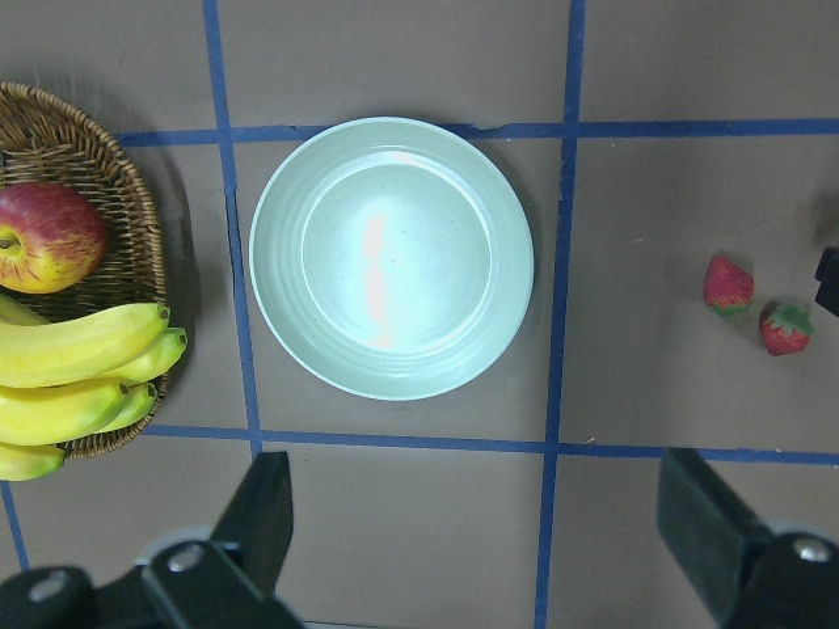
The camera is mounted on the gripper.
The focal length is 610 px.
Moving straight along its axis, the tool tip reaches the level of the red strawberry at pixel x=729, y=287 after 0.25 m.
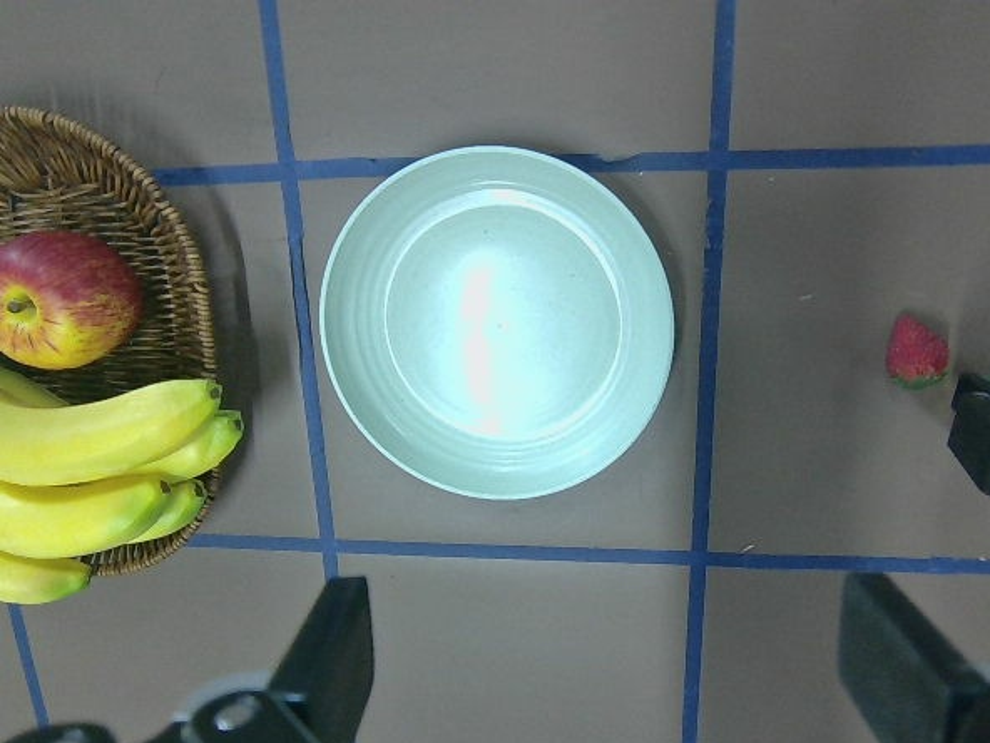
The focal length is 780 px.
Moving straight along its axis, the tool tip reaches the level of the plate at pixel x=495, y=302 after 0.30 m.
